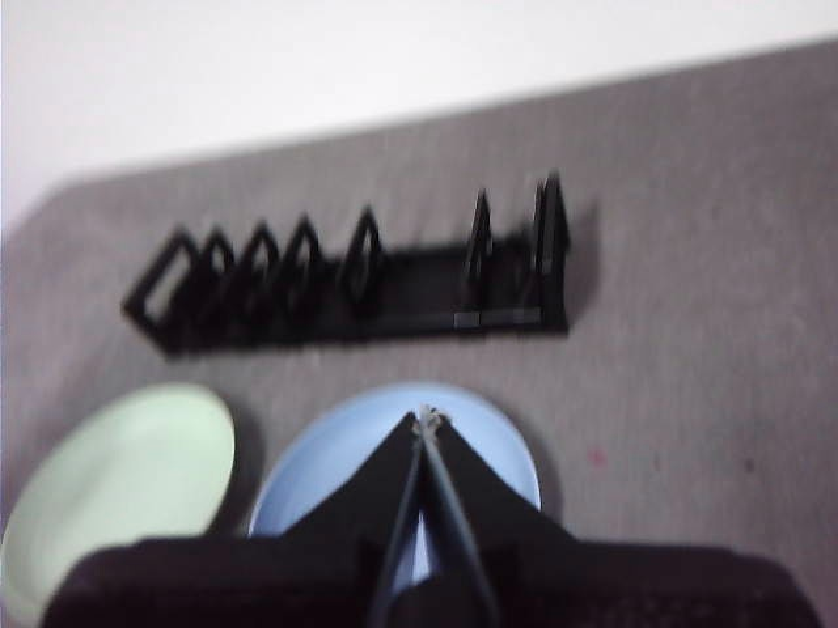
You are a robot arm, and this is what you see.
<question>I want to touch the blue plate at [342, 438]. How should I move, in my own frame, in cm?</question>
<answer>Travel 6.6 centimeters left, 18.2 centimeters down and 27.1 centimeters forward.</answer>
